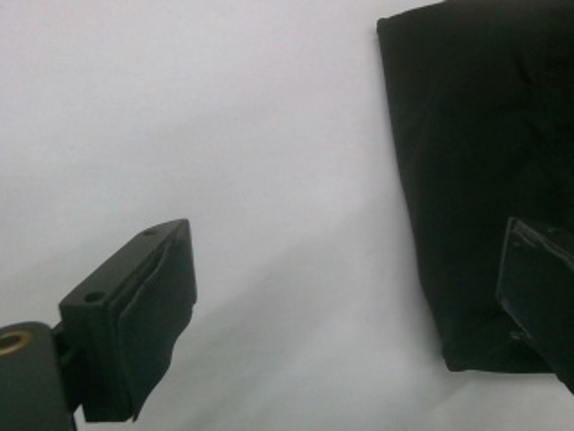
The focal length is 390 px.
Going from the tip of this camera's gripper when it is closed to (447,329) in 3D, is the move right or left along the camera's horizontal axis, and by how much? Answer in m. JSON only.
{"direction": "right", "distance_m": 0.040}

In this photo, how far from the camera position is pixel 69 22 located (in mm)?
196

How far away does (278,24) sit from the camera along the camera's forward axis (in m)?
0.22

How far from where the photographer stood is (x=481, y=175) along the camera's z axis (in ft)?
0.59

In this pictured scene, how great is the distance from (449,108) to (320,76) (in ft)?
0.23

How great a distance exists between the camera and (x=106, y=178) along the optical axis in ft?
0.51

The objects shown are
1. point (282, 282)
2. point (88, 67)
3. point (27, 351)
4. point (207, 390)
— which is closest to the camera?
point (27, 351)

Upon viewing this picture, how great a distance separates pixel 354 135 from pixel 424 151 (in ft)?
0.11

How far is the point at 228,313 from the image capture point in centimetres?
13.6

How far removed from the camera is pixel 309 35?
21.8 centimetres

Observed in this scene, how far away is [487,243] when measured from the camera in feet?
0.53

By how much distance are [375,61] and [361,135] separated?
0.06 metres

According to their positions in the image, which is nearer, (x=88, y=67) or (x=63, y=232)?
(x=63, y=232)

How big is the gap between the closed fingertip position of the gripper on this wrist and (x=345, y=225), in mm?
48

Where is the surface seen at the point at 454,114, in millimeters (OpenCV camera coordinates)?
(87, -52, 196)

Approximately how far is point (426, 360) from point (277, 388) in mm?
54

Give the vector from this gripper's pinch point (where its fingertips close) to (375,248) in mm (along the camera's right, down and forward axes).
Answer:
(20, 7, 44)

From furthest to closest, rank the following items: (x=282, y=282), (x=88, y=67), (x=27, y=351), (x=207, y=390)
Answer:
(x=88, y=67)
(x=282, y=282)
(x=207, y=390)
(x=27, y=351)

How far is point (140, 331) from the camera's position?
0.07 metres

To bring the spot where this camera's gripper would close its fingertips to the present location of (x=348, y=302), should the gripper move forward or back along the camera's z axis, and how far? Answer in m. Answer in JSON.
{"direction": "forward", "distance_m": 0.031}

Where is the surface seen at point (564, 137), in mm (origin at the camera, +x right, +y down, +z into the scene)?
(152, -43, 204)

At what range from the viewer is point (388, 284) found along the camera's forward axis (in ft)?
0.49

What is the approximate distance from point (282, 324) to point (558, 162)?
169 mm

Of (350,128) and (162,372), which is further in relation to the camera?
(350,128)

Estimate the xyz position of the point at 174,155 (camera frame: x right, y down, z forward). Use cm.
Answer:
(-4.7, -2.5, 16.6)

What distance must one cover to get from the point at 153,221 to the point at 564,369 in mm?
132
